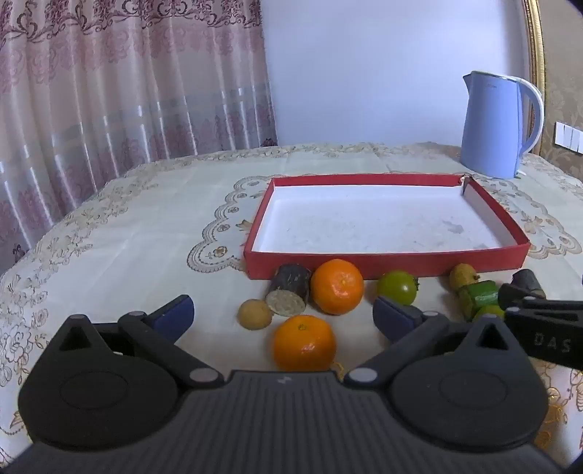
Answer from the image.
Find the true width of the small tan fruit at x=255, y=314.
To grasp the small tan fruit at x=255, y=314, the gripper must open about 1.0 inches.
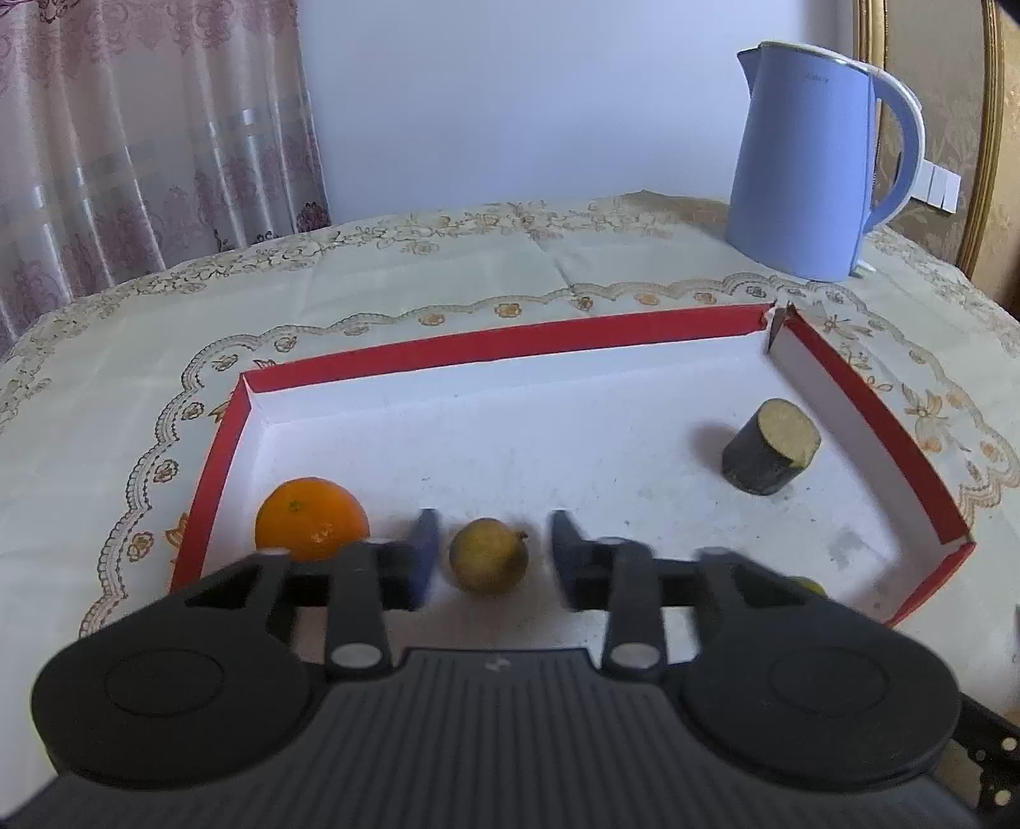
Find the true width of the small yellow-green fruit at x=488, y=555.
To grasp the small yellow-green fruit at x=488, y=555, the gripper must open about 1.1 inches.
